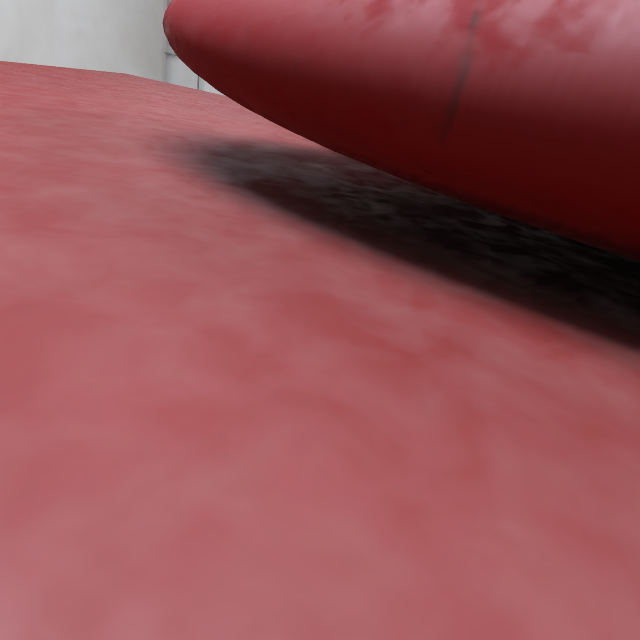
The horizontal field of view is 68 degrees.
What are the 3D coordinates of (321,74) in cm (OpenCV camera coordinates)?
(0.1, -14.1, 27.5)

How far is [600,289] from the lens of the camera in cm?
31.9

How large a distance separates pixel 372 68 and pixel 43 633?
266 millimetres

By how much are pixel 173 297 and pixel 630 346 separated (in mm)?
225

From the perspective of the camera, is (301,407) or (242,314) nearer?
(301,407)

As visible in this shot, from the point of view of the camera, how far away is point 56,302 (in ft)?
0.606

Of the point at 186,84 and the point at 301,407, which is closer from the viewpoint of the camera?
the point at 301,407

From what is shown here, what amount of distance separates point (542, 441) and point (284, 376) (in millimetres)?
89

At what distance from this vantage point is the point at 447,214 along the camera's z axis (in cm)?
44.3

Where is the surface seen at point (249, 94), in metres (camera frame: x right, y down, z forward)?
(-0.049, -0.157, 0.333)

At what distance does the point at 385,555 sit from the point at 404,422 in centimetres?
5.1

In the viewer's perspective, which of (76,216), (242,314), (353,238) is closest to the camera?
(242,314)

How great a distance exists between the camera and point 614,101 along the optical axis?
0.649 ft

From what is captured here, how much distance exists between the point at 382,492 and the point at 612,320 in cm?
21.3

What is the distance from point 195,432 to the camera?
0.135m

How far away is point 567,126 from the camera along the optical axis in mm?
210

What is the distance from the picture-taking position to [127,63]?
2.679 m

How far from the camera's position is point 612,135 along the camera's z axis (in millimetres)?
202

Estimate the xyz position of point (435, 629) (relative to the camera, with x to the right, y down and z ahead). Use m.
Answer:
(0.023, 0.063, 0.097)

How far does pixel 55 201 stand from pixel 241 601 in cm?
27.2

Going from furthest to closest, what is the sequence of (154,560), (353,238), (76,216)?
(353,238)
(76,216)
(154,560)

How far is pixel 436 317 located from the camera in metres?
0.233

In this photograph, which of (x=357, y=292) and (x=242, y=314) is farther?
(x=357, y=292)
